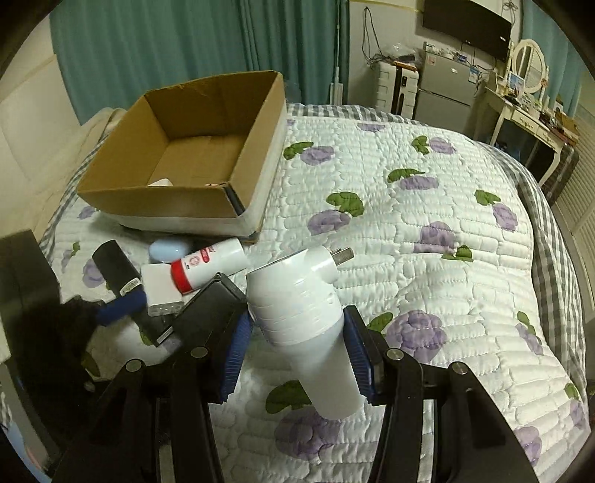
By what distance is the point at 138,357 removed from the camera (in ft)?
0.564

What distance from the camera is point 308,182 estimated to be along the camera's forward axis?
0.268 meters

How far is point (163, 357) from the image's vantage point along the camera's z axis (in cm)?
17.7

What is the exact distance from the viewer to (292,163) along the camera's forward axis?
288 millimetres

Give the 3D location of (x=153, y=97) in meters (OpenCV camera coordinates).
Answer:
(-0.211, -0.224, 0.235)

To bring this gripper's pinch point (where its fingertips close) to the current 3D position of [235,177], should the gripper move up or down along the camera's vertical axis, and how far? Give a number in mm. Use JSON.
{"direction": "up", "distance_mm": 88}

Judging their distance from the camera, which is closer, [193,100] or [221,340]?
[221,340]

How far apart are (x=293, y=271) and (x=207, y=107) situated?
0.296 m

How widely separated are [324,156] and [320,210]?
9.2 cm

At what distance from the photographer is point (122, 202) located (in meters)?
0.173

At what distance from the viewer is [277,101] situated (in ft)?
0.711

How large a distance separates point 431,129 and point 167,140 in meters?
0.447

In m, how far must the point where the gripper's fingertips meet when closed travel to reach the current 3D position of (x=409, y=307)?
0.089

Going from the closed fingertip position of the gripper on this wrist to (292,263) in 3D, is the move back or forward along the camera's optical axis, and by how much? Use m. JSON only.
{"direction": "back", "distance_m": 0.029}

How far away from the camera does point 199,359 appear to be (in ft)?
0.225

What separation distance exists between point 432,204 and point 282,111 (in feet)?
0.657

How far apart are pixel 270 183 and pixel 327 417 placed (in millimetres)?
230

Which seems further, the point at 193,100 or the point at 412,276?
the point at 193,100

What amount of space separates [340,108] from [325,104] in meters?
1.790

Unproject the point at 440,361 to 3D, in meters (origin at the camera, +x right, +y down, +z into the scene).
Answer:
(0.090, 0.070, 0.110)

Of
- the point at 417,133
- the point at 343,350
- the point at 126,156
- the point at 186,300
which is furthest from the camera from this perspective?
the point at 417,133

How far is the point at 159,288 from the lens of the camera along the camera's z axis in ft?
0.641

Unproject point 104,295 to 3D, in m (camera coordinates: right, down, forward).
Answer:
(-0.218, 0.053, 0.189)

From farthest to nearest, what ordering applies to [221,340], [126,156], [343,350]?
[126,156] → [343,350] → [221,340]

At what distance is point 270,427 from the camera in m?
0.129

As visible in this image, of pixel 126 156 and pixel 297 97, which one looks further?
pixel 297 97

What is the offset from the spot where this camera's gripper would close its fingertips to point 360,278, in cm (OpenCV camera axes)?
(5.2, -1.2, 5.4)
